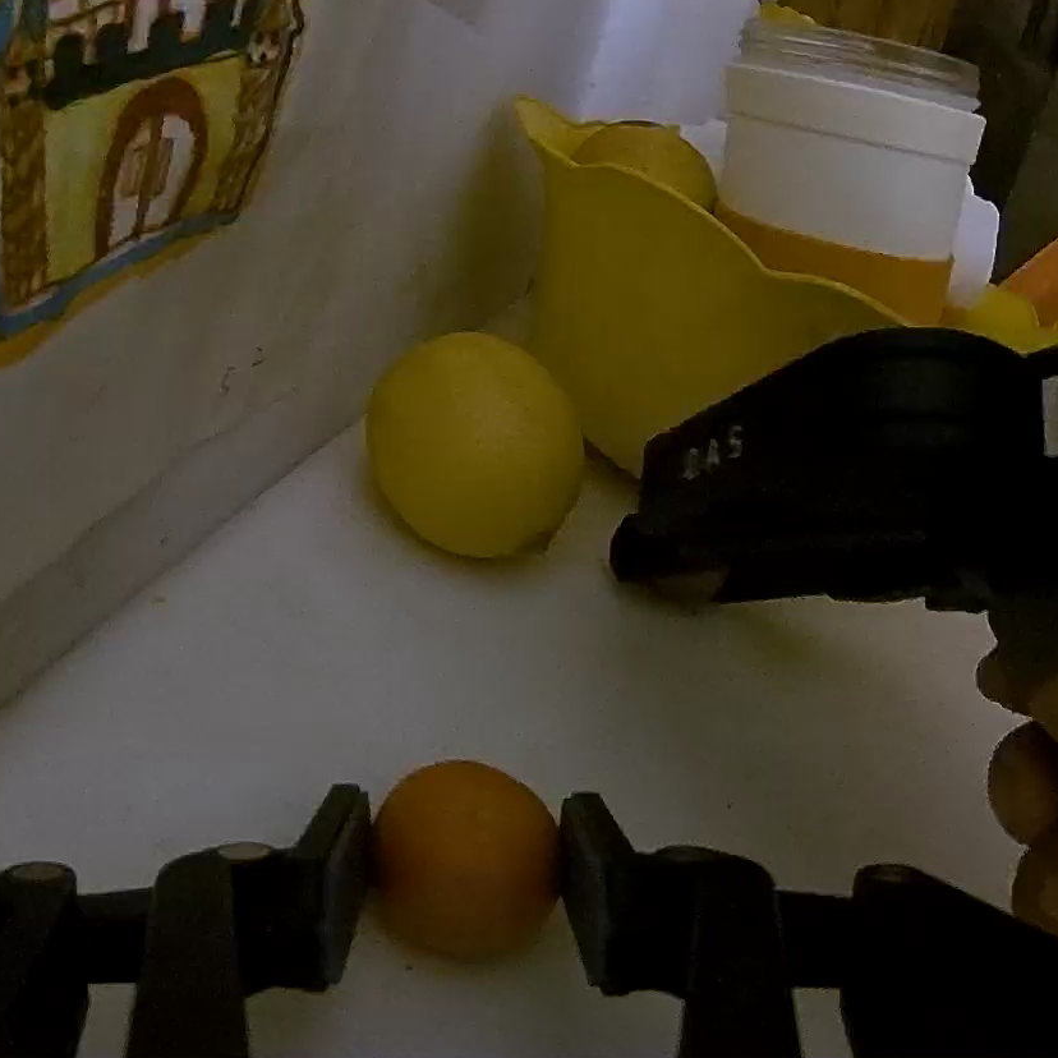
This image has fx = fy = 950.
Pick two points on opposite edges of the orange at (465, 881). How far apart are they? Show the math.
Physical size ≈ 3.2 cm
Edge pixels: (465, 760), (465, 962)
Size in pixels = 962 - 760 = 202 px
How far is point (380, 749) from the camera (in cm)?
18.8
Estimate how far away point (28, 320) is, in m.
0.119
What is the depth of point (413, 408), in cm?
22.9
